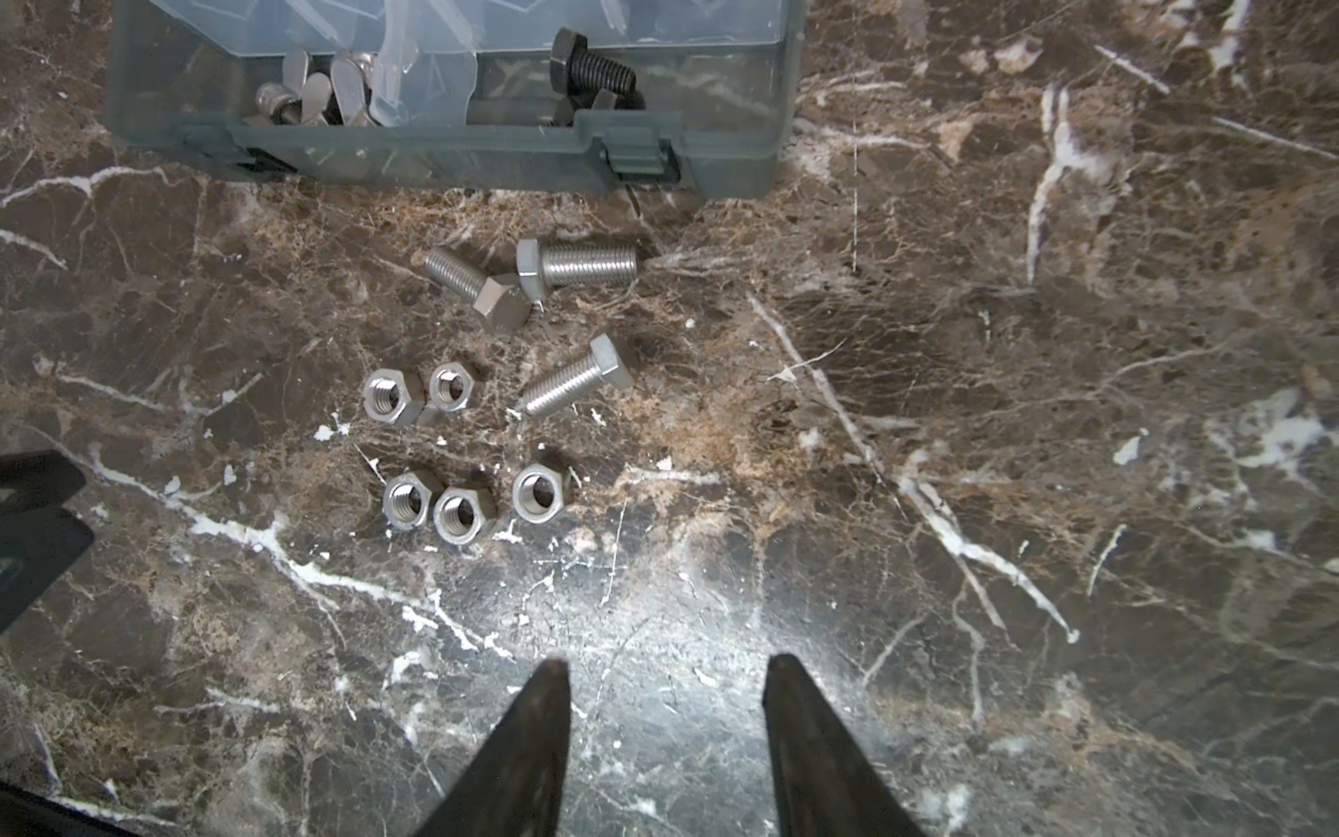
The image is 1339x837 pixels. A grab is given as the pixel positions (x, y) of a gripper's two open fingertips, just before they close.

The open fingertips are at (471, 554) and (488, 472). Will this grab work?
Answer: Yes

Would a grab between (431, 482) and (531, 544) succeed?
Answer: No

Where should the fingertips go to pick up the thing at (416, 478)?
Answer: [[438, 554], [455, 455]]

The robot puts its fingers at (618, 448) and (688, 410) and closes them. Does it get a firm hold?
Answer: No

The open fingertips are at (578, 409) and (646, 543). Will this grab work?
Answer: No

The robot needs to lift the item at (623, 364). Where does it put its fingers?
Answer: [[590, 382], [658, 344]]

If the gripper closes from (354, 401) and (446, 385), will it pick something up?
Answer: No

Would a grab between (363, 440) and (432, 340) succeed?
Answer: Yes

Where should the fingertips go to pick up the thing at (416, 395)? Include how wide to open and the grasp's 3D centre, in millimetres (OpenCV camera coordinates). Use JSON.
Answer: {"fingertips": [[397, 448], [405, 346]], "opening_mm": 47, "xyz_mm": [-129, -8, 228]}

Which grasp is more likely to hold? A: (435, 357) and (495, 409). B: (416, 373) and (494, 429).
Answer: A

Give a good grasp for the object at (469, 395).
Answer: [[455, 437], [467, 338]]

